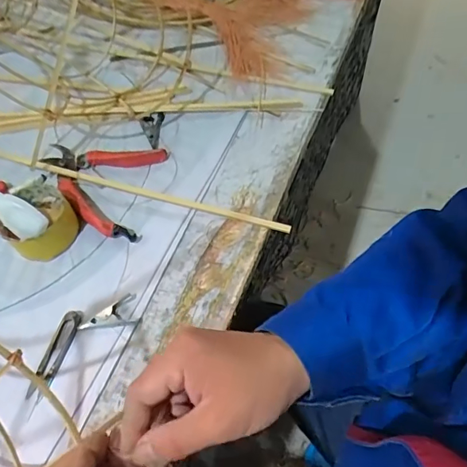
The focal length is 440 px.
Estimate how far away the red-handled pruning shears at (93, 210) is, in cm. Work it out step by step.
Edges: (40, 160), (166, 160)
Actual size across the line of sight ≈ 16.0 cm
Apparent size = 166 - 40 = 126 px
Depth = focal length · actual size / apparent size = 440 · 16.0 / 126 = 55.9 cm
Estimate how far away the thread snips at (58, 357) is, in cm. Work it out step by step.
Edges: (71, 311), (28, 399)
Actual size across the line of sight ≈ 10.1 cm
Apparent size = √((71 - 28)² + (399 - 311)²) = 98 px
Depth = focal length · actual size / apparent size = 440 · 10.1 / 98 = 45.3 cm
